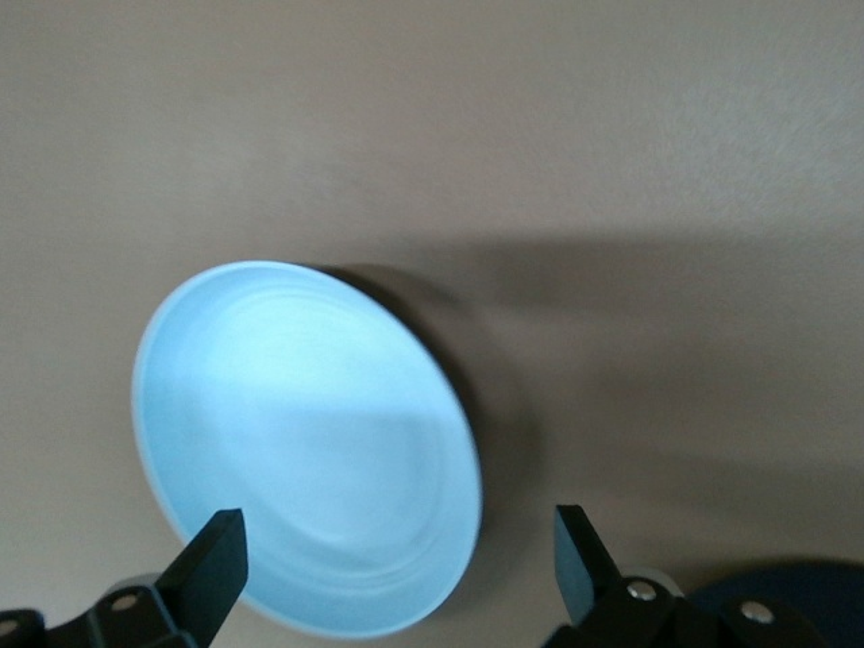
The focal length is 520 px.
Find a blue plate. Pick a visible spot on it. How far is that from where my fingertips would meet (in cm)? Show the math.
Where the fingertips would meet: at (401, 516), depth: about 16.4 cm
Blue plate: at (308, 444), depth: about 28.4 cm
Ahead = object depth - fingertip depth = 28.4 - 16.4 = 12.0 cm
Right of the fingertips: about -5.8 cm
Down from the fingertips: about 0.5 cm
Straight-line distance = sqrt(ahead^2 + right^2 + down^2) = sqrt(12.0^2 + (-5.8)^2 + 0.5^2) = 13.3 cm
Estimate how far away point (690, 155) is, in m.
0.189
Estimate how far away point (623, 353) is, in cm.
21.2
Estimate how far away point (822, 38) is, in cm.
16.8
